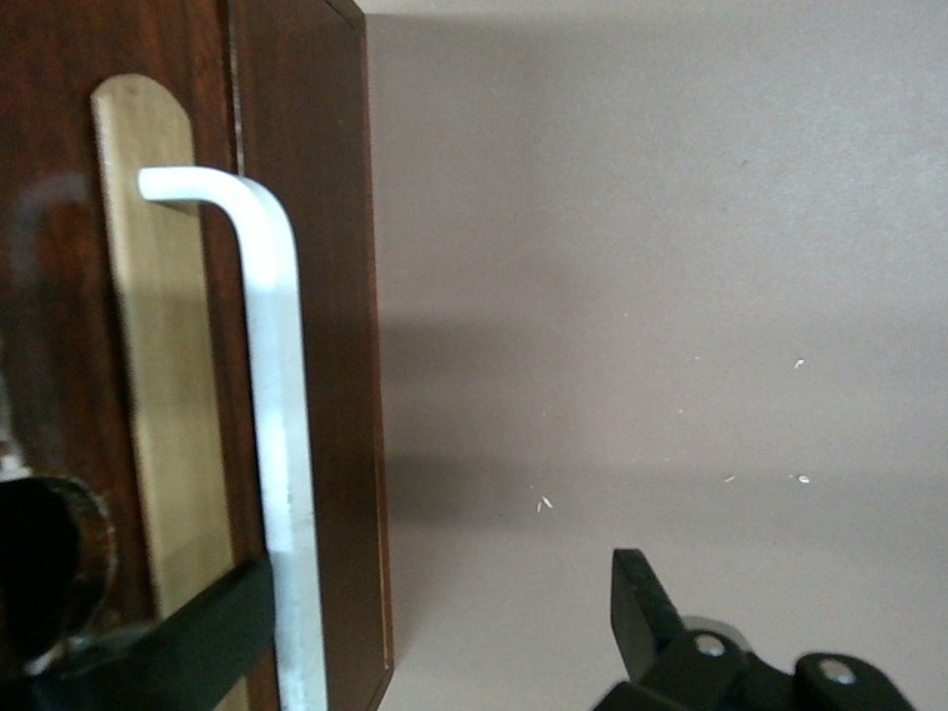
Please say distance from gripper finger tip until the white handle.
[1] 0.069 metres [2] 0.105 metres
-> [2]
